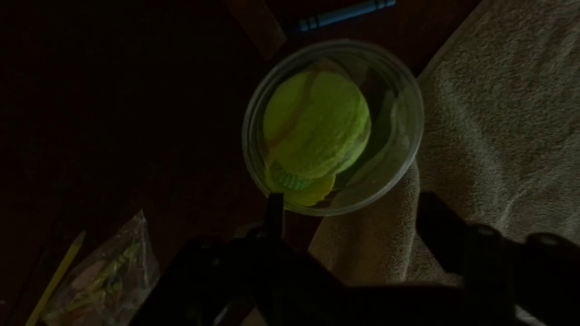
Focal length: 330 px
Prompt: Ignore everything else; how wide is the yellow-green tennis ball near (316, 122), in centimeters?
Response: It measures about 5.7 cm.

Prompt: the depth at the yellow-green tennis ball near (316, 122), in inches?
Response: Roughly 6.6 in.

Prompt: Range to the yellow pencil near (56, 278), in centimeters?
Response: Maybe 30.9 cm.

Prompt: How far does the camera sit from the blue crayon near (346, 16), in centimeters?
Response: That's 24.6 cm.

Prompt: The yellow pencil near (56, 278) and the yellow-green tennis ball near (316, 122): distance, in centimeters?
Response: Best guess: 29.9 cm.

